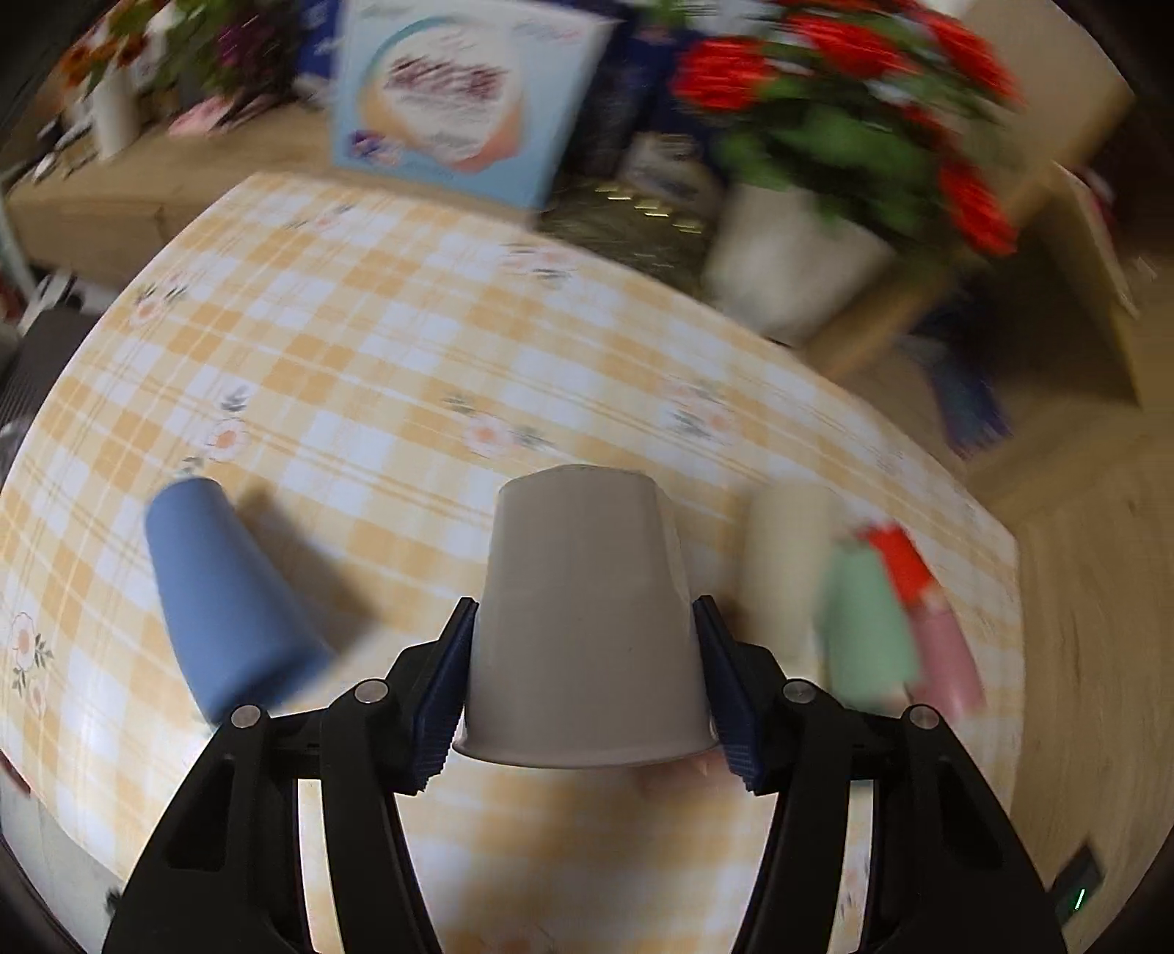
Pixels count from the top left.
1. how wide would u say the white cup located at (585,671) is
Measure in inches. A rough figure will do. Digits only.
2
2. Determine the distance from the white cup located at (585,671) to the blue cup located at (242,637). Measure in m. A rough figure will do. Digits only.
0.13
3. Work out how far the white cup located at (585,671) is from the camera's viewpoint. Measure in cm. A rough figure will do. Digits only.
9
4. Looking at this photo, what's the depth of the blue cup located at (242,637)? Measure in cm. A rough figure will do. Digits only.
12
